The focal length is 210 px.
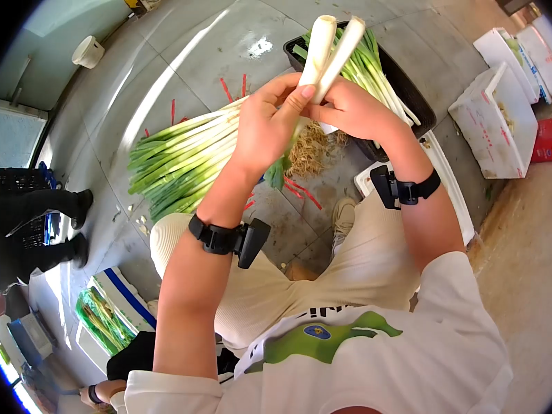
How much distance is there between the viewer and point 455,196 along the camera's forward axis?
0.730 meters

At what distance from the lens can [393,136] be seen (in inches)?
9.44

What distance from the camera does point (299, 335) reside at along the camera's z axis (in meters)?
0.291

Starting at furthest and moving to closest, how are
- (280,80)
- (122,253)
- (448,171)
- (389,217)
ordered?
1. (122,253)
2. (448,171)
3. (389,217)
4. (280,80)

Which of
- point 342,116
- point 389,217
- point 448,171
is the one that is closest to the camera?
point 342,116

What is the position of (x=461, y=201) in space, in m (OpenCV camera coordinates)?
(0.877, -0.039, 0.724)

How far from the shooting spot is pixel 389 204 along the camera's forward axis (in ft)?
1.069

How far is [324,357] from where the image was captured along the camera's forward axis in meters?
0.249

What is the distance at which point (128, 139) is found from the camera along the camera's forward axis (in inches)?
31.79

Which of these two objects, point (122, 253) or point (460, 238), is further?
point (122, 253)

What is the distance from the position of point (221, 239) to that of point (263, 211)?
0.541 metres

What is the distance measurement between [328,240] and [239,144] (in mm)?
627

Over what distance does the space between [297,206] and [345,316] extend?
49.5cm

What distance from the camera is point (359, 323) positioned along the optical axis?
0.268 meters

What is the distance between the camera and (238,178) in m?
0.248

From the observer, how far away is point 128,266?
831mm

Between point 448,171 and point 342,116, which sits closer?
point 342,116

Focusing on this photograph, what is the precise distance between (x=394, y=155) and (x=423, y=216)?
98 mm

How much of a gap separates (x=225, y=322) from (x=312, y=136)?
2.113 feet

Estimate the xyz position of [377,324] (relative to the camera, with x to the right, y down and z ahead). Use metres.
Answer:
(0.144, 0.167, 0.244)

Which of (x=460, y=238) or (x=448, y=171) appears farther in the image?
(x=448, y=171)

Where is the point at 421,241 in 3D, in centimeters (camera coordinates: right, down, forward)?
(22.4, 5.2, 27.1)

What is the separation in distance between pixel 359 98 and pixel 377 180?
0.463 feet
